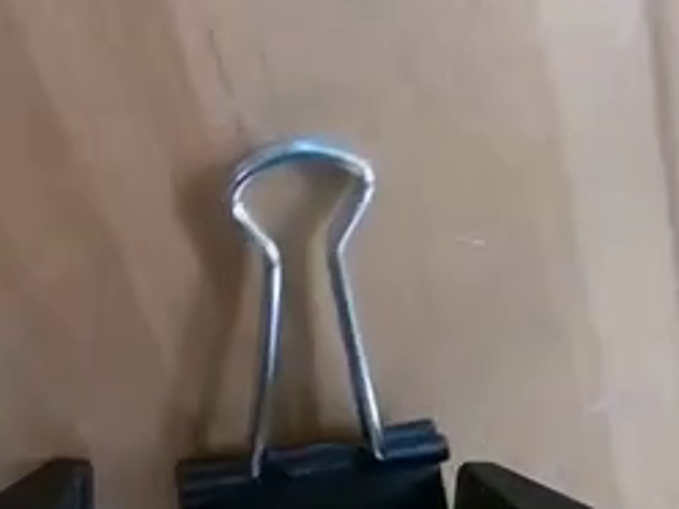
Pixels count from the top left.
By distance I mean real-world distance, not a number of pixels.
The distance of point (343, 165) from point (168, 420) is about 4 cm.
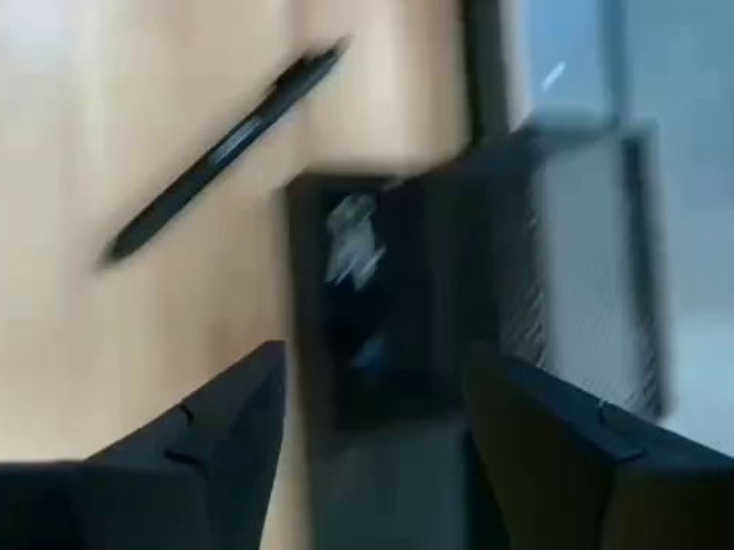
The distance of point (402, 74) from point (361, 110) is about 3 cm.
